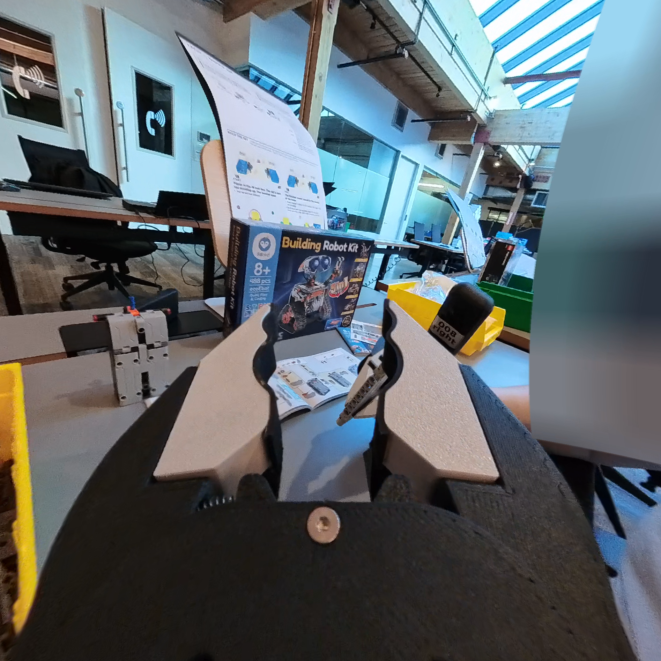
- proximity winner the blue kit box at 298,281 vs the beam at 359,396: The beam
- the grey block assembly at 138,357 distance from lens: 341 mm
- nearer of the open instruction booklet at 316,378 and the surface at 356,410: The surface at 356,410
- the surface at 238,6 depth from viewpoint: 3426 mm
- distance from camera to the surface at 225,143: 498 mm
